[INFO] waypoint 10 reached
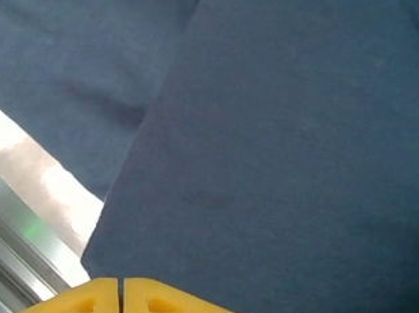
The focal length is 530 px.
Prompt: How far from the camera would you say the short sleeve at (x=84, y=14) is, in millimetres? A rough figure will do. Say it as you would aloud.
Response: One hundred eighty millimetres

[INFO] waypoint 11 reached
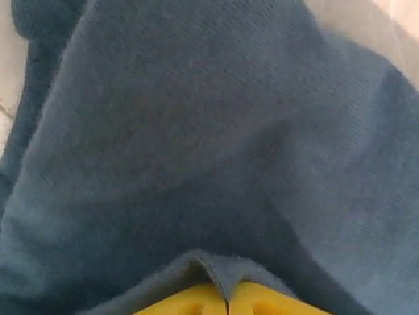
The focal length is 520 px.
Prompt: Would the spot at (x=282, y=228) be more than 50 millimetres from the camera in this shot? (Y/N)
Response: Y

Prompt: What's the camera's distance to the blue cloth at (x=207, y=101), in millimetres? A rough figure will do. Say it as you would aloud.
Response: Ninety-four millimetres

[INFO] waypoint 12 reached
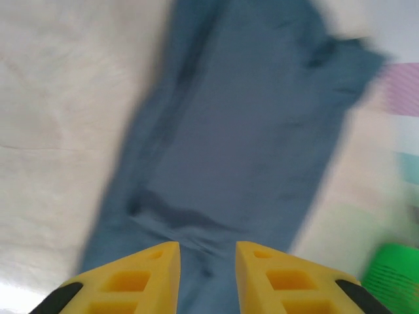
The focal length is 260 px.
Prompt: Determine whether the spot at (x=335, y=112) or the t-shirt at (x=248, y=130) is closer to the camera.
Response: The t-shirt at (x=248, y=130)

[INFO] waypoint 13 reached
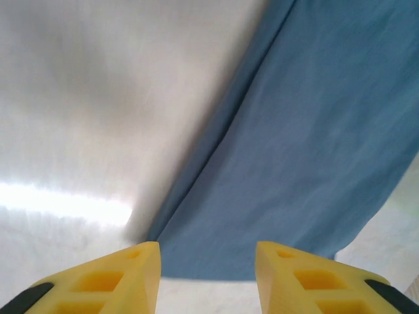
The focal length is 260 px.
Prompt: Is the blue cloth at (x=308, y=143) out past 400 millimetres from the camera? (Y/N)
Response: N

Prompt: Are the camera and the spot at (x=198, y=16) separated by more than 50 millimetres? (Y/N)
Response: Y

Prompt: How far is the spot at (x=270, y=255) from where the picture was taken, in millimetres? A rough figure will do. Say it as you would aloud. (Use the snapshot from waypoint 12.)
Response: Seventy-eight millimetres

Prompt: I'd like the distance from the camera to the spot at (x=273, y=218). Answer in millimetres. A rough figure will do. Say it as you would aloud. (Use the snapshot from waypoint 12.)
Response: Two hundred seventy-four millimetres

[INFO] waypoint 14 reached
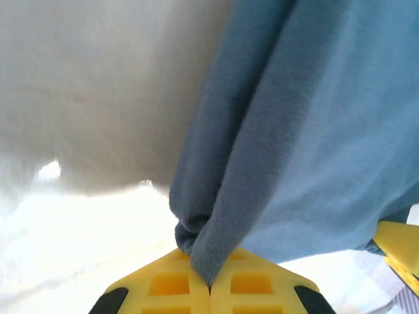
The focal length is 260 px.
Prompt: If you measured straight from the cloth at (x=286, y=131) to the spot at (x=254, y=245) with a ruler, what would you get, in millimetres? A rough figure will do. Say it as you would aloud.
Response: Eighty-nine millimetres

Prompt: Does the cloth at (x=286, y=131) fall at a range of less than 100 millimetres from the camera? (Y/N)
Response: Y

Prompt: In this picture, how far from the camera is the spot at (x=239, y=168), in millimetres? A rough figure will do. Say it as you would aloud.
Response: Seventy-seven millimetres

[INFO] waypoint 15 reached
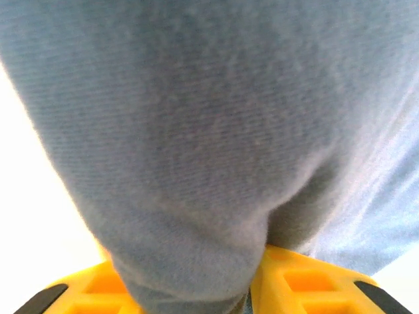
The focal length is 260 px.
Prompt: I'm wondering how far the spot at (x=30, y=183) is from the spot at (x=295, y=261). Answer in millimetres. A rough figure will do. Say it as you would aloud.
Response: Seventy-three millimetres

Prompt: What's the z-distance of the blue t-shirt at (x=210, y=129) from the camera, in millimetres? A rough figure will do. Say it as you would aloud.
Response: Forty-seven millimetres

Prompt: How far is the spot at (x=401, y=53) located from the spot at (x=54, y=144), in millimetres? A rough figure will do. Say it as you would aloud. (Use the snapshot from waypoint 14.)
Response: One hundred fifty-four millimetres

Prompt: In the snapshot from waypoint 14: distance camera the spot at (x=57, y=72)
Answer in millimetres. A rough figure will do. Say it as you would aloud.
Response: Sixty-nine millimetres

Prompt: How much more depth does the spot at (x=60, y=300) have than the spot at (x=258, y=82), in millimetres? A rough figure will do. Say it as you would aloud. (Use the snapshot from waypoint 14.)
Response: Twenty-eight millimetres

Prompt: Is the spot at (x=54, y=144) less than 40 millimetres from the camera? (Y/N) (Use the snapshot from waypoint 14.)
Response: N

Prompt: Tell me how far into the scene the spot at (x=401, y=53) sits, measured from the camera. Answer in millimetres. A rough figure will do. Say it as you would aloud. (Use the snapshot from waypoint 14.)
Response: One hundred twenty-six millimetres

